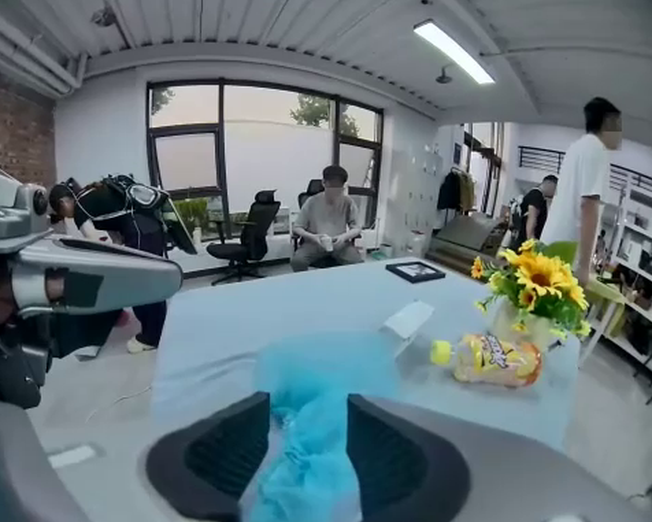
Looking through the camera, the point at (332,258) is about 185.6 cm away.
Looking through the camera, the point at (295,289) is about 46.2 cm away.
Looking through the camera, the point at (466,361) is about 21.4 cm away.
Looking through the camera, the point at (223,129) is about 236.7 cm away.
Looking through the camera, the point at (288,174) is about 296.5 cm away.
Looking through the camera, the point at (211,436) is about 5.0 cm away.
